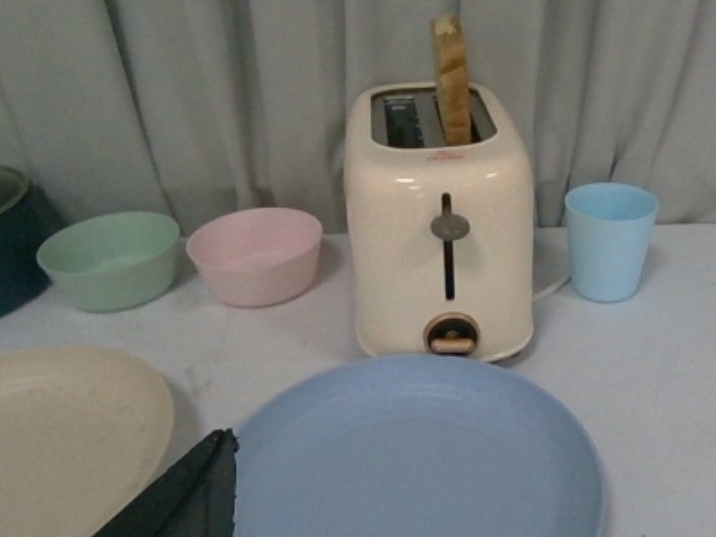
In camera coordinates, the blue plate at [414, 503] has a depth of 42.0 cm.
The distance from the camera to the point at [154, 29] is 63.3 cm.
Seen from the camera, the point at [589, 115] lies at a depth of 62.6 cm.
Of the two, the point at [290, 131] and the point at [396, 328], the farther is the point at [290, 131].
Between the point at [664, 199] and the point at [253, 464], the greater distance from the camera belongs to the point at [664, 199].
